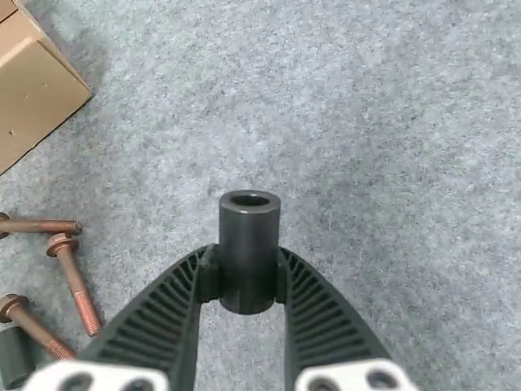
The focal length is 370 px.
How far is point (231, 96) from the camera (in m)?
0.289
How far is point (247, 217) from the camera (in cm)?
10.8
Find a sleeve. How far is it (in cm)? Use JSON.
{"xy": [248, 235], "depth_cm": 10.9}
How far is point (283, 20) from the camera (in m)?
0.308
